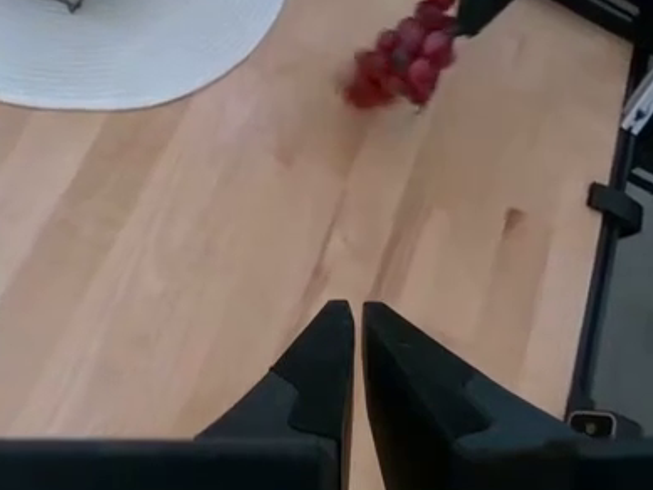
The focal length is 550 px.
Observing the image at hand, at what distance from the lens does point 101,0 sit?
421 millimetres

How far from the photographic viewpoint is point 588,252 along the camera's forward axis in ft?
1.61

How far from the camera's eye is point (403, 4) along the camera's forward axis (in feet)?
1.67

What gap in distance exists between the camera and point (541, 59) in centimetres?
53.9

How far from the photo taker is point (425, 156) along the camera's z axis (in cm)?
47.0

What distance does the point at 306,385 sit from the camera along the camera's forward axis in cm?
6.9

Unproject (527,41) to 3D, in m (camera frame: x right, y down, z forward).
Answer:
(0.200, -0.203, 0.542)

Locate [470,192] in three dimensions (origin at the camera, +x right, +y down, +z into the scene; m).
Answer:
(0.124, -0.046, 0.474)

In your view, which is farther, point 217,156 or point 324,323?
point 217,156

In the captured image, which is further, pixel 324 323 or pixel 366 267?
pixel 366 267

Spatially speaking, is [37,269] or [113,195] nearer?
[37,269]

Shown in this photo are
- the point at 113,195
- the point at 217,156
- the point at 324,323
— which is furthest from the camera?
the point at 217,156

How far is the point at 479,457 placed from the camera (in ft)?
0.17

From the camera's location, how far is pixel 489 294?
45.1 centimetres

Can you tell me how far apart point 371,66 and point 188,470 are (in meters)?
0.43

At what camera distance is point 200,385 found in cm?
36.9

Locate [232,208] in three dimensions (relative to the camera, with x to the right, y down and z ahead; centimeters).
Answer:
(-7.2, -2.7, 40.9)

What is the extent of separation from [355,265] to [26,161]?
0.826 feet

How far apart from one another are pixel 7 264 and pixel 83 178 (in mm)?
77

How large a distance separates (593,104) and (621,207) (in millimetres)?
110

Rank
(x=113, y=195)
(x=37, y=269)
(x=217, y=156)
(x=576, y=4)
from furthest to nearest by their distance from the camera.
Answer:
(x=576, y=4) → (x=217, y=156) → (x=113, y=195) → (x=37, y=269)

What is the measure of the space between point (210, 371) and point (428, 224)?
0.21 meters

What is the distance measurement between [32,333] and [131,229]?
0.308 ft
